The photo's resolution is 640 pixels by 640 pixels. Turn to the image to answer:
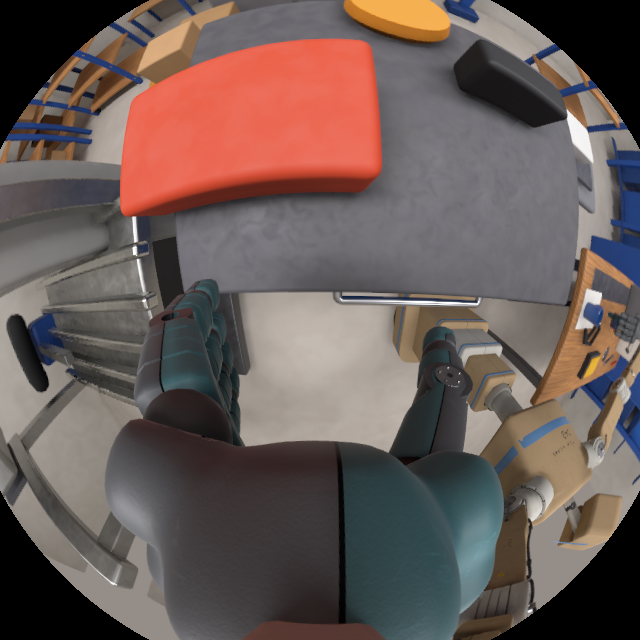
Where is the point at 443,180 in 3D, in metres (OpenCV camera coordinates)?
(0.201, -0.227, 0.266)

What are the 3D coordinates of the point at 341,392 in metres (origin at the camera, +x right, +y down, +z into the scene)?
(0.175, 0.592, 1.713)

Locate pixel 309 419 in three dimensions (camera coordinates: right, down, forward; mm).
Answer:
(-97, 915, 1868)

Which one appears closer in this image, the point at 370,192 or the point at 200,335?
the point at 200,335

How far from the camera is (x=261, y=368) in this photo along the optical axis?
5.407 feet

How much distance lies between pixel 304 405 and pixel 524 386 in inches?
100.98

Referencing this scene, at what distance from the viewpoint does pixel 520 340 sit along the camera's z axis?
4.791 ft

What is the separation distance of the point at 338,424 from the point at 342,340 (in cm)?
91.4

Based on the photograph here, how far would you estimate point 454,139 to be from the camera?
9.04 inches

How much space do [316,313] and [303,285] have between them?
1.089 meters

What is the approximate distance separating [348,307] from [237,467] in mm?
1405

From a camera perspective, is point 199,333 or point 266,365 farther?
point 266,365

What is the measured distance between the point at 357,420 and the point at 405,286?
1814mm

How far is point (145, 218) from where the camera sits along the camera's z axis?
0.591 meters

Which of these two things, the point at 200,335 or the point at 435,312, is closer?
the point at 200,335

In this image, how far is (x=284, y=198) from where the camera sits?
0.970 ft

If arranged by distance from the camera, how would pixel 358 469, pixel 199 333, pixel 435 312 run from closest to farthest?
pixel 358 469 < pixel 199 333 < pixel 435 312

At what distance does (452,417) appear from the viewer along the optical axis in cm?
8.0

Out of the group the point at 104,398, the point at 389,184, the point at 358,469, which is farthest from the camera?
the point at 104,398

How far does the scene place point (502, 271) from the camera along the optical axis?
317 millimetres

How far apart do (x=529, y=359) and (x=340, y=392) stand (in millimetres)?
2087

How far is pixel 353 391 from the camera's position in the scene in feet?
5.593

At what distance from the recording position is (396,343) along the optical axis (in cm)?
137.1
